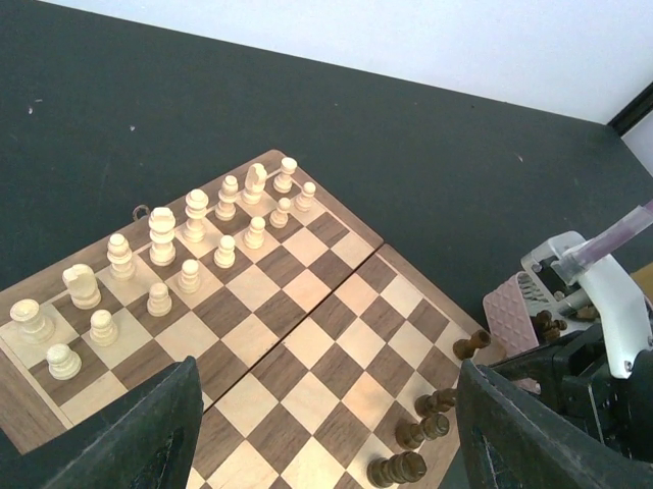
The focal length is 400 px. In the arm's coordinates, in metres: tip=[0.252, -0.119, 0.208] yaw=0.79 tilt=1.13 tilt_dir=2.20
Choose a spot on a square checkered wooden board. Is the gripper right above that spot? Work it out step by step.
Square checkered wooden board: pixel (248, 305)
Spot straight below the gripper: (231, 482)
Offset right in the picture ~ -0.006 m (as if seen from straight overhead; perspective puts the point's pixel right of the landing spot)
Offset up in the picture ~ 0.114 m
Picture right, in the arm's axes = (cos(yaw), sin(yaw)) = (cos(0.79), sin(0.79)) = (0.704, 0.710)
Picture up, in the arm's axes = (-sin(yaw), cos(yaw)) = (-0.710, 0.704)
Move = offset right * picture right + offset up * picture up = -0.006 * (0.704, 0.710) + 0.114 * (-0.710, 0.704) = (-0.085, 0.076) m
Target = tip + move = (0.252, -0.119) + (-0.085, 0.076) = (0.167, -0.043) m
Length of the move = sqrt((-0.085)**2 + 0.076**2) = 0.114 m
Lined up (within 0.02 m)? 0.114 >= 0.02, so no
